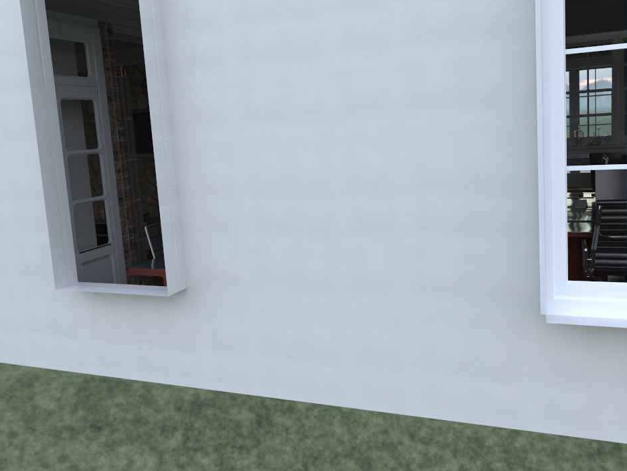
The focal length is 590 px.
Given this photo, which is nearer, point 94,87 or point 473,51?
point 473,51

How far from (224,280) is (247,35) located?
153 centimetres

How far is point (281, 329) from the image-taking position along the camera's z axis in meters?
3.73

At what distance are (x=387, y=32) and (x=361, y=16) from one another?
178 millimetres

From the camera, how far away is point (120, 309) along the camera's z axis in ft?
13.8

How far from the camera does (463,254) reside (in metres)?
3.20

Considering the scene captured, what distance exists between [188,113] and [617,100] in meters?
6.48

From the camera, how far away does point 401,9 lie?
307 cm

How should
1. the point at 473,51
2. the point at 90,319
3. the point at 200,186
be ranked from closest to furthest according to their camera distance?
the point at 473,51
the point at 200,186
the point at 90,319

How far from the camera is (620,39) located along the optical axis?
25.2 feet

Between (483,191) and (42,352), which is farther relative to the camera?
(42,352)

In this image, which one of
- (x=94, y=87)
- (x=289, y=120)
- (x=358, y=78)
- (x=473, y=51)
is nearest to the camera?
(x=473, y=51)

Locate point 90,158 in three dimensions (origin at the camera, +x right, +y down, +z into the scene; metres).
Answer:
(-3.54, -1.22, 9.37)

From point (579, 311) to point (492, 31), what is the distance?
4.75 ft

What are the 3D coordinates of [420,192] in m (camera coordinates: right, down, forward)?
(0.58, -0.23, 3.22)

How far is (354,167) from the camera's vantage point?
3342mm

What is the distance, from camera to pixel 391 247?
3350mm

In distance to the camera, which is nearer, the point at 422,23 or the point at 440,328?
the point at 422,23

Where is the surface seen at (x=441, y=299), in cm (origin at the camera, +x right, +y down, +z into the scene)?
(71, 35, 329)

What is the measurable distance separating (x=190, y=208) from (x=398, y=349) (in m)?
1.58

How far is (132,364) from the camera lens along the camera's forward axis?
14.0 ft

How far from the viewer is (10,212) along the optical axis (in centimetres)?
447

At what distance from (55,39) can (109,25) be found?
0.49 m
